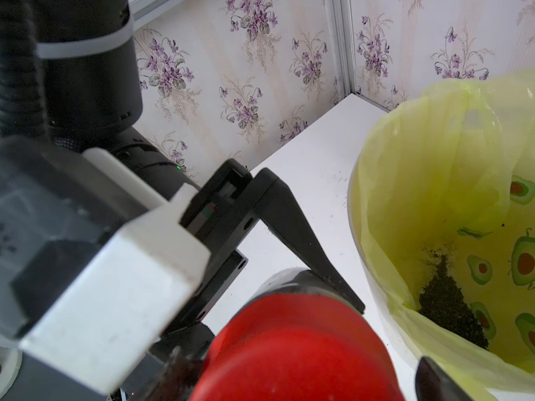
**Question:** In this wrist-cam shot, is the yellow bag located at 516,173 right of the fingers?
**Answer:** Yes

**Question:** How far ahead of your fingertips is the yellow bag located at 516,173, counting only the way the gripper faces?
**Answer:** 9 inches

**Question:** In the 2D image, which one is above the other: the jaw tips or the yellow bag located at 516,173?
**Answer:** The yellow bag located at 516,173

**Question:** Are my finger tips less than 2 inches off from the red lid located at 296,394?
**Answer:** Yes

